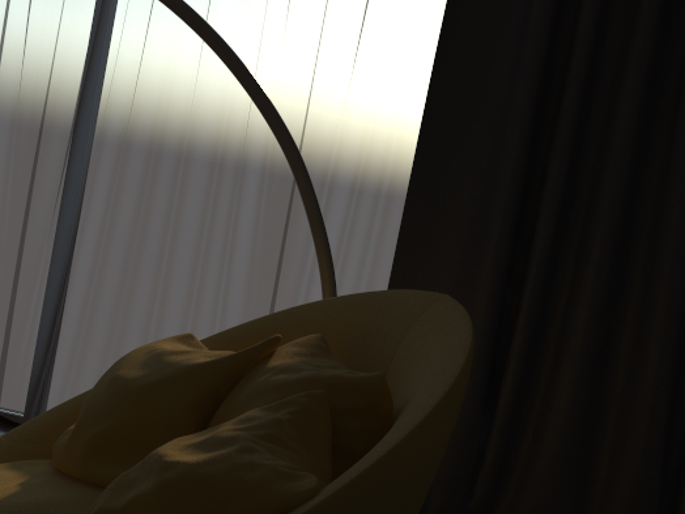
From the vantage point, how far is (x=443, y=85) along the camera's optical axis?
4057 millimetres

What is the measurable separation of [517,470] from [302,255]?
122cm

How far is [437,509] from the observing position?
4039 millimetres

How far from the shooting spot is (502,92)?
4018 millimetres

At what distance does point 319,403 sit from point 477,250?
5.74ft

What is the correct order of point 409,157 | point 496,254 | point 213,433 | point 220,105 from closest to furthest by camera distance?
1. point 213,433
2. point 496,254
3. point 409,157
4. point 220,105

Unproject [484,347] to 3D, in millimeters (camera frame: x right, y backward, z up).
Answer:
(489, -3970, -313)

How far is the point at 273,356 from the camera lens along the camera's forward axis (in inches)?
106

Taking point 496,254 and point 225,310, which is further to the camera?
point 225,310

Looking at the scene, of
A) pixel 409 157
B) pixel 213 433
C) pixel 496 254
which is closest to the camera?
pixel 213 433

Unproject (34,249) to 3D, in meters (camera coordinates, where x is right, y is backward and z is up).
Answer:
(-1.23, -4.98, 0.03)

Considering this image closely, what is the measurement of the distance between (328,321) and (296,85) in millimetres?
1828

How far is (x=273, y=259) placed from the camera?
464cm

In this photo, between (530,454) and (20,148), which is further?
(20,148)

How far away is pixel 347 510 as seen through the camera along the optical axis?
1918 millimetres

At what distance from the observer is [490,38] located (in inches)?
159

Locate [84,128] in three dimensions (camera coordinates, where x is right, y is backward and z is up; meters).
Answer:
(-1.02, -4.87, 0.51)

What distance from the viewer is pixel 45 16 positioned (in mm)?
4974

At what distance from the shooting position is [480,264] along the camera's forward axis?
398cm

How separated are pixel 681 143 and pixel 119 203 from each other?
2.27 m

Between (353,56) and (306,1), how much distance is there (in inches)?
11.2

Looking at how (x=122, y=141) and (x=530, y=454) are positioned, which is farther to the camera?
(x=122, y=141)

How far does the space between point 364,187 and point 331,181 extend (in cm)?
13
